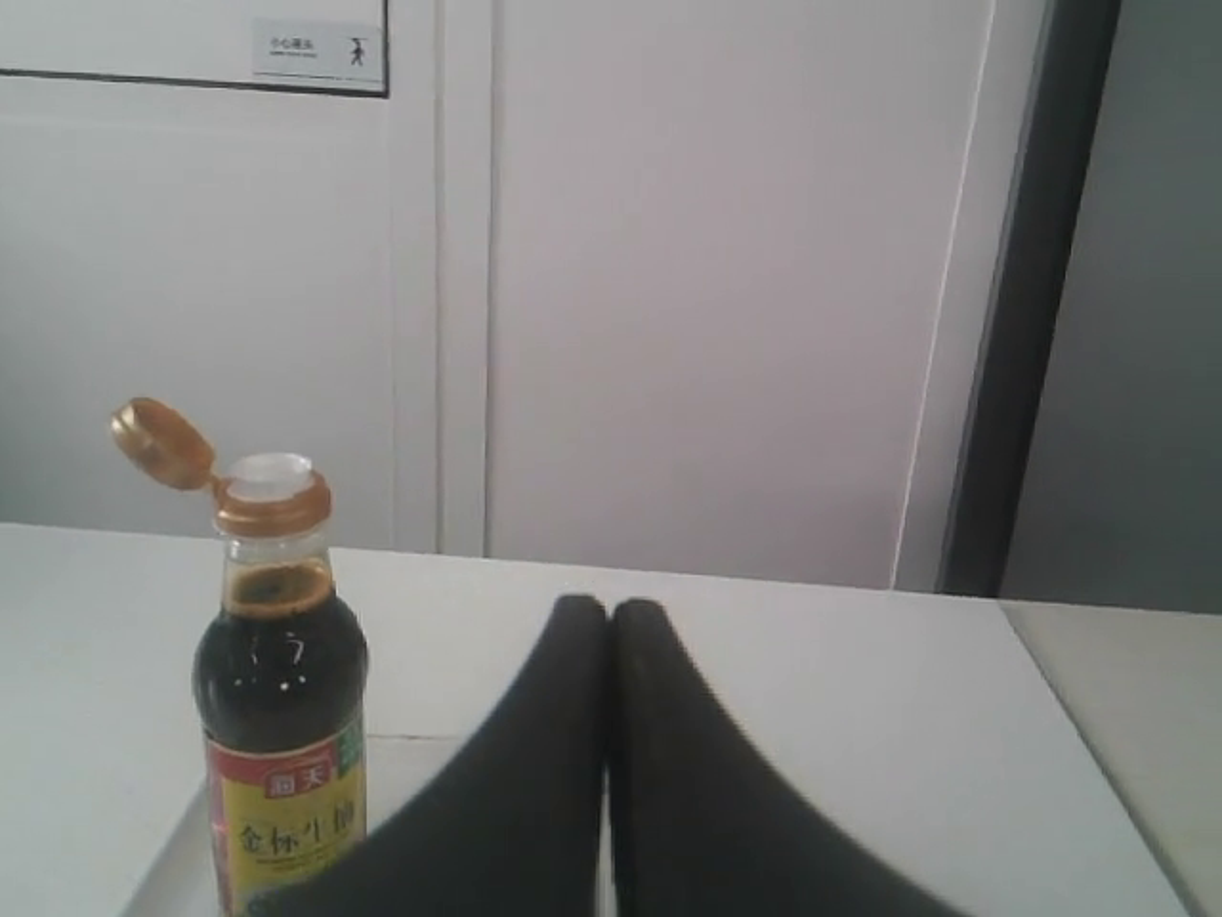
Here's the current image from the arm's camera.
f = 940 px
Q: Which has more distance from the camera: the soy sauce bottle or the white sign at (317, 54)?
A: the white sign
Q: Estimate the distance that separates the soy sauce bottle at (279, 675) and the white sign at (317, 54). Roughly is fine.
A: 98 centimetres
